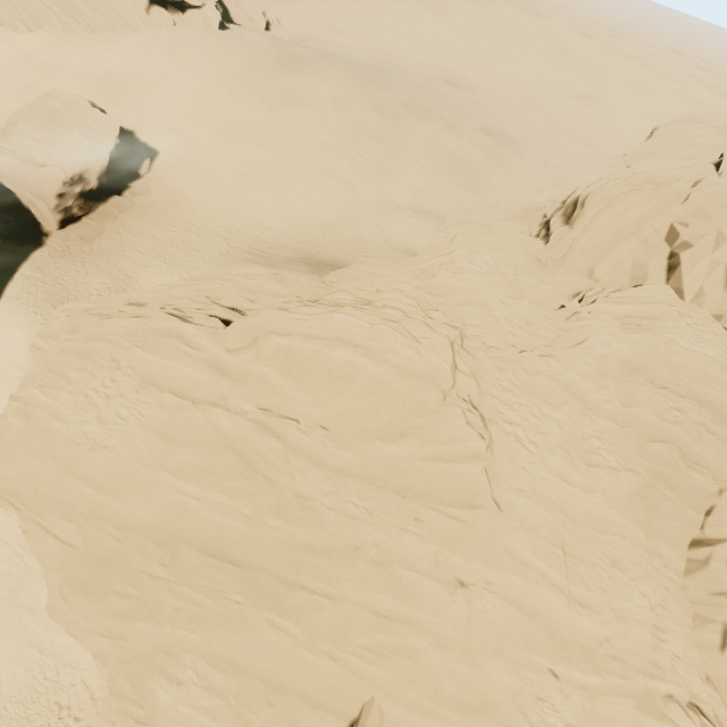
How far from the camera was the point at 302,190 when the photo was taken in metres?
35.8

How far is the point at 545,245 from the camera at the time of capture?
25219mm

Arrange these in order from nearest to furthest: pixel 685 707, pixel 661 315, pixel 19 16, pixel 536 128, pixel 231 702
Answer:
1. pixel 685 707
2. pixel 231 702
3. pixel 661 315
4. pixel 19 16
5. pixel 536 128

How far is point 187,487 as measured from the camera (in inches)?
507

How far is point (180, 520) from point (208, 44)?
50.3 meters

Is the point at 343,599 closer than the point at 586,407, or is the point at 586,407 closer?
the point at 343,599

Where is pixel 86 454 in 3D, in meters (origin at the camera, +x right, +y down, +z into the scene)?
(-9.41, 3.11, 12.37)

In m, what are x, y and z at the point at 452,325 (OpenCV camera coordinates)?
(3.71, -1.58, 15.13)

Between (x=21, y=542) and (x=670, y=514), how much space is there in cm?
2993

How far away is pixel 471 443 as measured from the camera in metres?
10.7

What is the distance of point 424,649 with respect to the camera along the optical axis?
9961mm

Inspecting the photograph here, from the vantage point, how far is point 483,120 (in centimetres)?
6156

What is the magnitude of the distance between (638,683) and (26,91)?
55733 millimetres

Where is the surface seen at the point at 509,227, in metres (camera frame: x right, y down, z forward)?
(14.22, -13.22, 35.41)

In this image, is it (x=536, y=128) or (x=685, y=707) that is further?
(x=536, y=128)

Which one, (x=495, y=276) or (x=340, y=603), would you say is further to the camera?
(x=495, y=276)

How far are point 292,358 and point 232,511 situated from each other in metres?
5.84

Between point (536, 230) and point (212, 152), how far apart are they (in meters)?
30.9

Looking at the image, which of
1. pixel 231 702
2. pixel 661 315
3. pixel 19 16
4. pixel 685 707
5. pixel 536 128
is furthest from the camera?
pixel 536 128

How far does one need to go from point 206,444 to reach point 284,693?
30.2 ft

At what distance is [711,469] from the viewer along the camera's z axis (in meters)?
14.5

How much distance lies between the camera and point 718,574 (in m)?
12.6

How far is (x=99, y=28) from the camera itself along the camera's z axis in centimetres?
3741
